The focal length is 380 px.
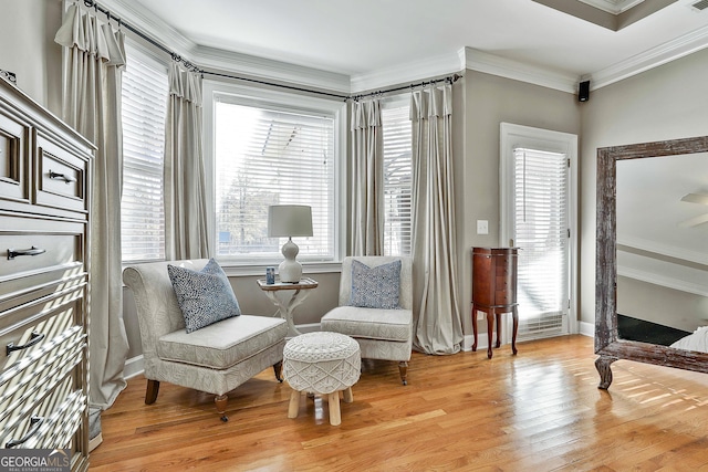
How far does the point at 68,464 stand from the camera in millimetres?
1231

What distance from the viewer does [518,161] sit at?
3.75m

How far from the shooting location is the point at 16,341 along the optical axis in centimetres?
99

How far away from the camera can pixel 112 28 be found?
2.55m

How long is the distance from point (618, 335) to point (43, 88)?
13.1ft

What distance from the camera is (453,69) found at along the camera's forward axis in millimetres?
3535

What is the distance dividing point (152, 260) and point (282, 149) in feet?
5.26

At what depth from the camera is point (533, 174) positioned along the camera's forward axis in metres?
3.82

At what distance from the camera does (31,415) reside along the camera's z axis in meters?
1.07

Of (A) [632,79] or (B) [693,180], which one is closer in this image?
(B) [693,180]

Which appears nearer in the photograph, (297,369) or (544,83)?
(297,369)

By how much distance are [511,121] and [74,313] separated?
3.74 meters

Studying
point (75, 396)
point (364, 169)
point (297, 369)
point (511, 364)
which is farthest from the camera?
point (364, 169)

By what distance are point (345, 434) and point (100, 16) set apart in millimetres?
3075

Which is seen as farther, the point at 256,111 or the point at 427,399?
the point at 256,111

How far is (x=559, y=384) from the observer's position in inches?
107

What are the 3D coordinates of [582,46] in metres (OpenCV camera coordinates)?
(2.04, -1.69, 3.35)

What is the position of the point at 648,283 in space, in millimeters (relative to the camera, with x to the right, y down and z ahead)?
(1989, 321, 2533)

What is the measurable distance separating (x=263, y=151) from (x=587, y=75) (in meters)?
3.45

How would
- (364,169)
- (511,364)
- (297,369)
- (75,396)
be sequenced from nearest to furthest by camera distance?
(75,396), (297,369), (511,364), (364,169)

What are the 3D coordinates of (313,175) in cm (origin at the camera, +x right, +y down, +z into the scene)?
(-42, -64, 393)

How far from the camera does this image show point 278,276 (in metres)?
3.63

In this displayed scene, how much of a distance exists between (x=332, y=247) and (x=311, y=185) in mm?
687
